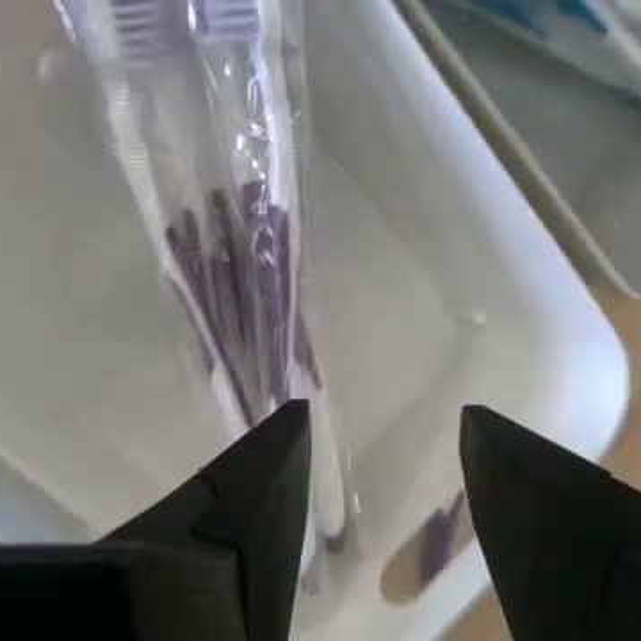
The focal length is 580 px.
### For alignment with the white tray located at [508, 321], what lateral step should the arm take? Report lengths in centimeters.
right by 4.8 centimeters

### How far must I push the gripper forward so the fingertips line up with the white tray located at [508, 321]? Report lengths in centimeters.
8.5 centimeters

